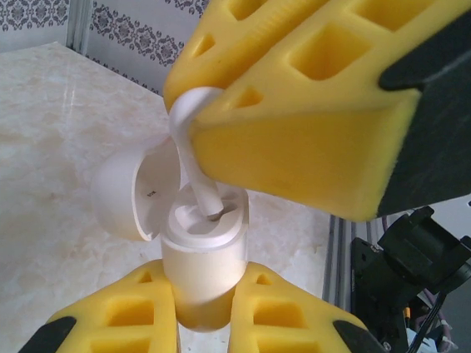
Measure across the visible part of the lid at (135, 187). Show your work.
True size ~ 2.4 cm
Opposite edges: (135, 142), (135, 240)
Apparent size = 240 - 142 = 98 px
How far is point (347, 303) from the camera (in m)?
0.426
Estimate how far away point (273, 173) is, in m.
0.063
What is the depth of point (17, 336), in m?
0.276
